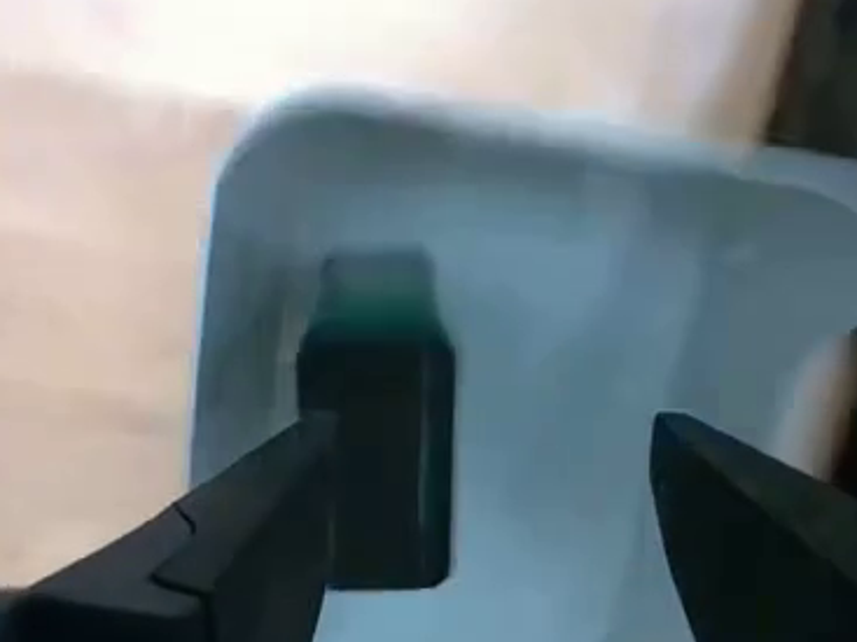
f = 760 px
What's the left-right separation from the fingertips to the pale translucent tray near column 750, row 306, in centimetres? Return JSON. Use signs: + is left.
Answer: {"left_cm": -8.4}
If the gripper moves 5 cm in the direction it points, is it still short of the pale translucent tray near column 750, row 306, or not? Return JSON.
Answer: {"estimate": true}
